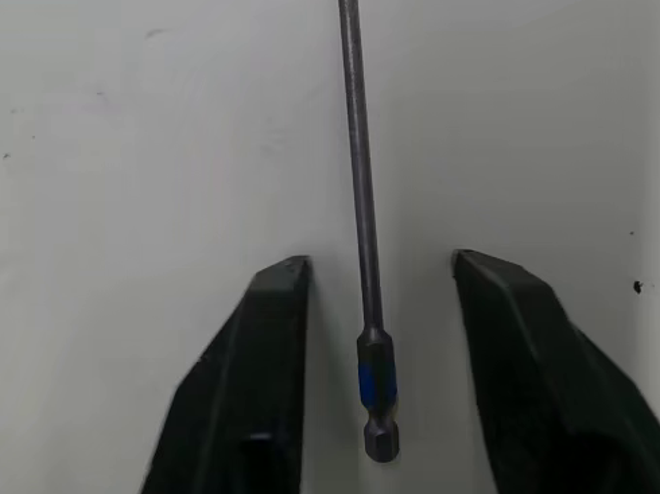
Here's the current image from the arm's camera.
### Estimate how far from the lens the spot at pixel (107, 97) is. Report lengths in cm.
The camera is 9.9 centimetres from the spot at pixel (107, 97).

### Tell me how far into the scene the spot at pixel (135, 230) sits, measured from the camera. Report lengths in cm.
Estimated at 10.1 centimetres.

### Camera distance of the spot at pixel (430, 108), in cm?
Somewhere near 9.7 centimetres.

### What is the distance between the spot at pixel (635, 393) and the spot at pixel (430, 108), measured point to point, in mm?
Around 57 millimetres, point to point.

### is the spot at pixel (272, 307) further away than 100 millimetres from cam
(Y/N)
N

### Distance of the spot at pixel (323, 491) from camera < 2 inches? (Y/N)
N

